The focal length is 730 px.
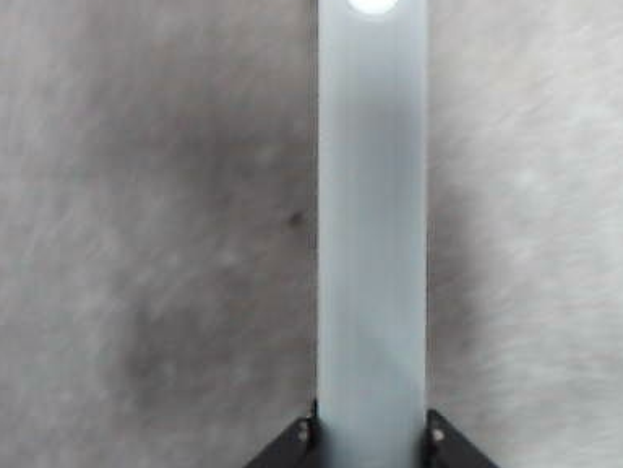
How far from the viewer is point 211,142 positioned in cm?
20.9

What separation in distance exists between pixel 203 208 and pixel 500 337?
0.089m

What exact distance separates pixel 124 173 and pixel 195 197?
20mm

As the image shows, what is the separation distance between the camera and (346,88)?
12.0 centimetres

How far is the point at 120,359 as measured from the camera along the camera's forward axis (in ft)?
0.613

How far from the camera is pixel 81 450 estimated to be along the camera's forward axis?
17.9 cm

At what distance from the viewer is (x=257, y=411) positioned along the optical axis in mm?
186

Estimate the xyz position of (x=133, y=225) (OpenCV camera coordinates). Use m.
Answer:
(-0.046, -0.002, 0.199)

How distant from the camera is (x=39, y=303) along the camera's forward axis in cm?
18.9

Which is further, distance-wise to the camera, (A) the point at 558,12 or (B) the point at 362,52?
(A) the point at 558,12

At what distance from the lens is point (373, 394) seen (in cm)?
11.6

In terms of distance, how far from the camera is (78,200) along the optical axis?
0.199 metres

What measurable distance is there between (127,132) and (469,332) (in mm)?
108

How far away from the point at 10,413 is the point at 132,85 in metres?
0.092

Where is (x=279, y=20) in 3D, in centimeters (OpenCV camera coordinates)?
(-0.9, -6.2, 22.3)

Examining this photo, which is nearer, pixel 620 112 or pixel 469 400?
pixel 469 400

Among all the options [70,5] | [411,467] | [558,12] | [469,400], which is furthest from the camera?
[558,12]

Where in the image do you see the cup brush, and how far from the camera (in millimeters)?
(370, 304), 117 millimeters
